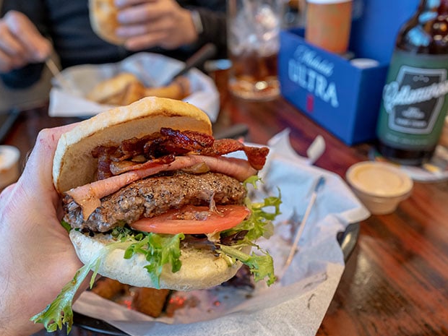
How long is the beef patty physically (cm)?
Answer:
Looks like 10.4 cm.
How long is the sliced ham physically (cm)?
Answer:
Looks like 10.7 cm.
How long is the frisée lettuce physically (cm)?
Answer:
Looks like 15.2 cm.
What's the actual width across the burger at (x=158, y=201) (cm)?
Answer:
That'd be about 11.0 cm.
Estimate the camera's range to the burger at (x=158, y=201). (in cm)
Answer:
Somewhere near 26.6 cm.
